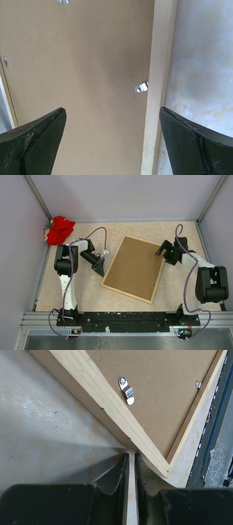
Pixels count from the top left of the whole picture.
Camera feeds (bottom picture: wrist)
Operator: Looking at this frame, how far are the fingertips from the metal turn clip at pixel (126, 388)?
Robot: Around 63mm
